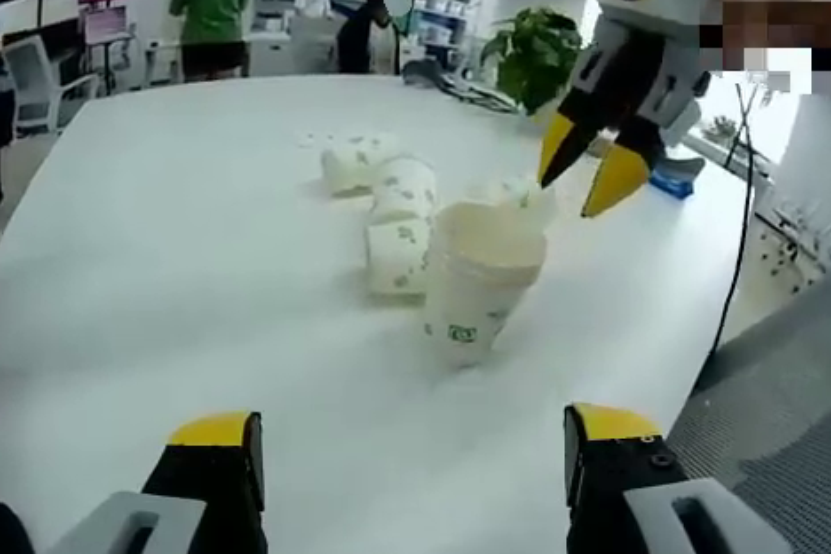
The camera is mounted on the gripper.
Treating the picture as a map oriented with south at the top, which is further south: the paper cup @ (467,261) or the green potted plant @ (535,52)? -> the green potted plant
With only the camera's flash lighting them and equally reflective surfaces, which should I tell someone will look brighter, the green potted plant or the paper cup? -> the paper cup
Would the paper cup take up less of the picture if it were relocated to the green potted plant's position? -> yes
